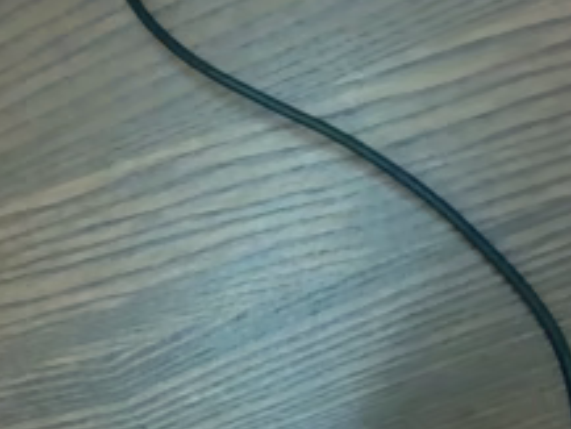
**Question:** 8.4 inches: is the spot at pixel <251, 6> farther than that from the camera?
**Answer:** Yes

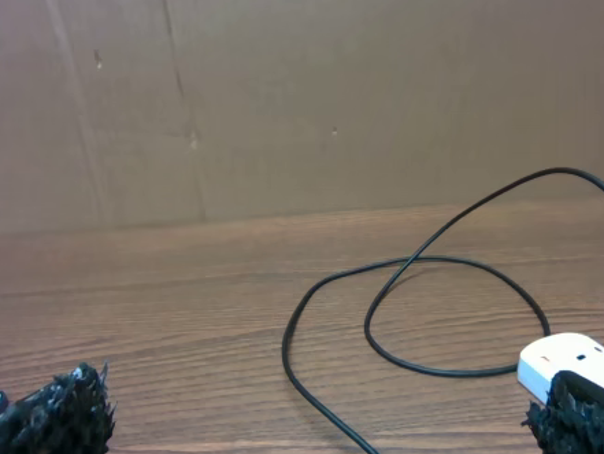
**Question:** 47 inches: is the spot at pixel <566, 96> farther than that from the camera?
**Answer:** No

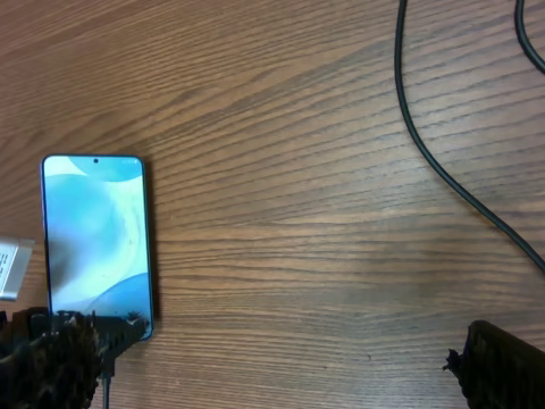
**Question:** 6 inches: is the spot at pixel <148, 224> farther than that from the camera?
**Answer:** Yes

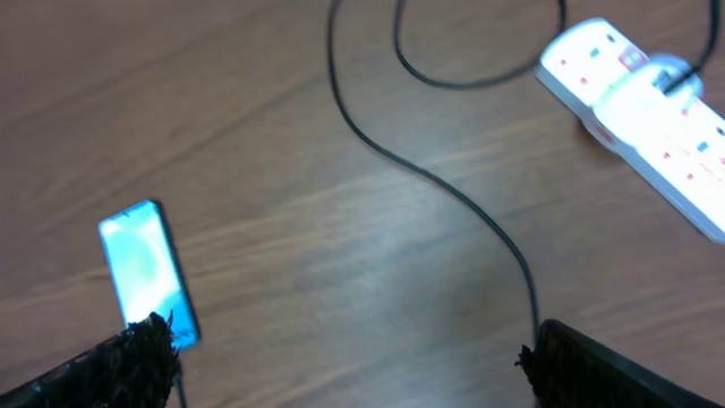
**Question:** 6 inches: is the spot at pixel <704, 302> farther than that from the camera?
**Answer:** Yes

